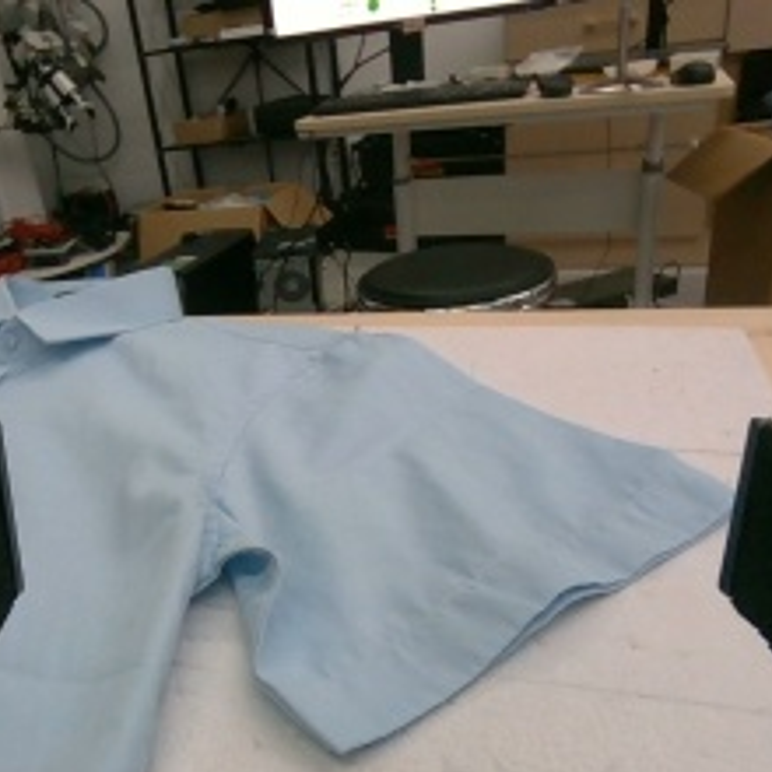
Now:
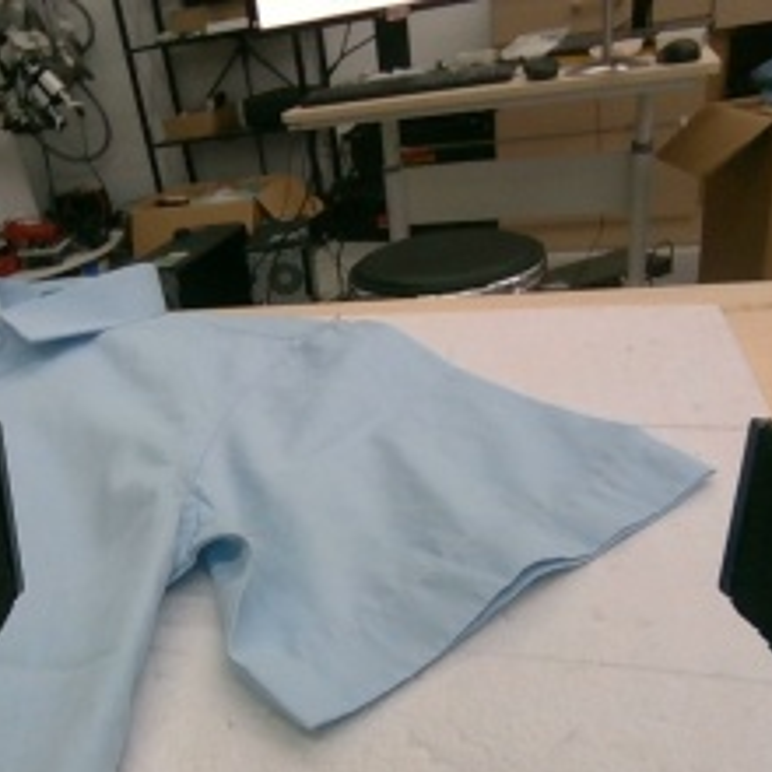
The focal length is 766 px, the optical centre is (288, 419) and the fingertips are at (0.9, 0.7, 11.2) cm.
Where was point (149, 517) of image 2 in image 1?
[171, 527]
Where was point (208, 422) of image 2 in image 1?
[229, 431]
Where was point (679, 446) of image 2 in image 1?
[710, 471]
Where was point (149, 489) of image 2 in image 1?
[172, 498]
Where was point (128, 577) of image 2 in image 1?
[150, 588]
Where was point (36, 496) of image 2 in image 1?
[51, 501]
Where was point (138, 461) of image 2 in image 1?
[160, 469]
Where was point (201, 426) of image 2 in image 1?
[222, 435]
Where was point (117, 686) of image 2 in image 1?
[141, 701]
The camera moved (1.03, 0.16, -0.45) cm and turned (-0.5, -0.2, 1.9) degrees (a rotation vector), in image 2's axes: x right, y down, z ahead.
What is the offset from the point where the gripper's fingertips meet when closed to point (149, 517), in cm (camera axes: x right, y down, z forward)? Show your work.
In image 1: (171, 527)
Lens distortion: small
With the camera's turn undone = (171, 527) rotated by (0.5, 0.2, -1.9) degrees = (177, 524)
Parallax in x = 177 - 149 = 28 px
Pixels from centre = 177 - 288 = -111 px
Depth = (focal length * move right - pixels from centre * move ahead) / parallax = (766 * 1.03 - (-111) * (-0.45)) / 28 = (788.98 - 49.95) / 28 = 739.03 / 28 = 26.4 cm
Right of the camera = (x - centre x) * depth / focal length = (149 - 288) * 26.4 / 766 = -4.8 cm
Down from the camera = (y - centre y) * depth / focal length = (517 - 419) * 26.4 / 766 = 3.4 cm
Offset = (right, down, depth) - fingertips = (-4.8, 3.4, 26.4) - (0.9, 0.7, 11.2) = (-5.7, 2.7, 15.2) cm
Would closing now pinch that exact spot? no
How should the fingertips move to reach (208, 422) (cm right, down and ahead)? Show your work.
In image 1: (229, 431)
Lens distortion: small
With the camera's turn undone = (229, 431) rotated by (0.5, 0.2, -1.9) degrees = (232, 426)
Parallax in x = 232 - 208 = 24 px
Pixels from centre = 232 - 288 = -56 px
Depth = (focal length * move right - pixels from centre * move ahead) / parallax = (766 * 1.03 - (-56) * (-0.45)) / 24 = (788.98 - 25.2) / 24 = 763.78 / 24 = 31.8 cm
Right of the camera = (x - centre x) * depth / focal length = (208 - 288) * 31.8 / 766 = -3.3 cm
Down from the camera = (y - centre y) * depth / focal length = (422 - 419) * 31.8 / 766 = 0.1 cm
Offset = (right, down, depth) - fingertips = (-3.3, 0.1, 31.8) - (0.9, 0.7, 11.2) = (-4.2, -0.6, 20.6) cm
Would closing now pinch that exact spot? no
